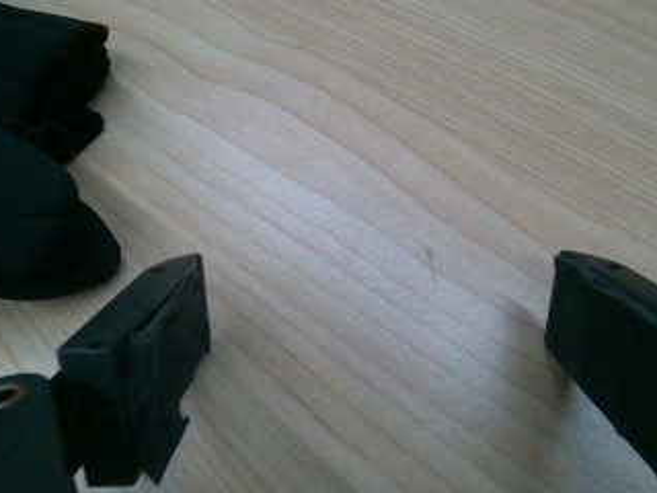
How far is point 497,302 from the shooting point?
0.348ft

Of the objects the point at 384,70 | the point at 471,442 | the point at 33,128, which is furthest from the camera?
the point at 384,70

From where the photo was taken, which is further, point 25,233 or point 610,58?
point 610,58

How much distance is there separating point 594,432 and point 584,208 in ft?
0.19

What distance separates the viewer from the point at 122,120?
13.7 cm

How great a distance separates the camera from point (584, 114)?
136 mm

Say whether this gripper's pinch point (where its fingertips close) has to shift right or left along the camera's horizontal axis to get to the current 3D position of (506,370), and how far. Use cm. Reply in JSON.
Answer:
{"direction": "right", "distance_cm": 2.8}

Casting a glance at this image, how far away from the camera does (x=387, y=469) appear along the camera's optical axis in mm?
89

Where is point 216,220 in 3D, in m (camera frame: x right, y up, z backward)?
(-0.030, 0.007, -0.119)

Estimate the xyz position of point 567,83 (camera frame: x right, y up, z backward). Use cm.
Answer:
(7.8, 5.3, -14.2)

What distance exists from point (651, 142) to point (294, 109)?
0.352ft

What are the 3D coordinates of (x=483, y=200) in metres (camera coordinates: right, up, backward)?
(0.042, 0.013, -0.120)

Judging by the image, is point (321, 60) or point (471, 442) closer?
point (471, 442)

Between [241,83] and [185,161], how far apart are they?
3.5 centimetres

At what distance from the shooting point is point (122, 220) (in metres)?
0.12

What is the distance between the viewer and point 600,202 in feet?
0.39

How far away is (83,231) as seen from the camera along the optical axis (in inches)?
4.32

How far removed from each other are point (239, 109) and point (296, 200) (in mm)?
39

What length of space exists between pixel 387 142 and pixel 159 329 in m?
0.09

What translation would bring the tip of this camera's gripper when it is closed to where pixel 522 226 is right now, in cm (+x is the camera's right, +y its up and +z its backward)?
(4.0, 1.2, -0.4)

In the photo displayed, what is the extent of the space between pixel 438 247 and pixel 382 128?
4.3 cm

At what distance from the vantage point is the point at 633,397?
0.07 m

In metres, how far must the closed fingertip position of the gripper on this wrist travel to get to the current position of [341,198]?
0.02

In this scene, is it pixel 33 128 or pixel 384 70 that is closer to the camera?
pixel 33 128

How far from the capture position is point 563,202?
120 mm

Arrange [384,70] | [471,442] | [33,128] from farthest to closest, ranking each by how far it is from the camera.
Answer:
[384,70] → [33,128] → [471,442]

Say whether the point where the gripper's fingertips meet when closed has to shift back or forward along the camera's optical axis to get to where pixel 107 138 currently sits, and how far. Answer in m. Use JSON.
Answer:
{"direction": "forward", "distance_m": 0.022}
